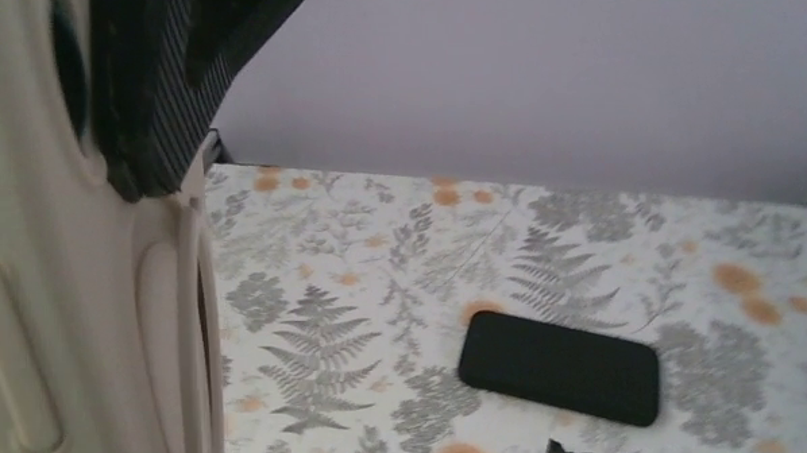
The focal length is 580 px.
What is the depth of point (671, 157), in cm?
66.4
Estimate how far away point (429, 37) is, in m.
0.610
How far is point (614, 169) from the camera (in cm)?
68.7
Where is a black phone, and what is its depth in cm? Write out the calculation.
Pixel: (587, 372)
Opposite edges: (464, 344), (659, 389)
Span in pixels = sqrt((659 - 464)^2 + (389 - 344)^2) = 200 px
Physical span: about 14.6 cm
Depth = focal length * physical span / span in pixels = 580 * 14.6 / 200 = 42.3 cm
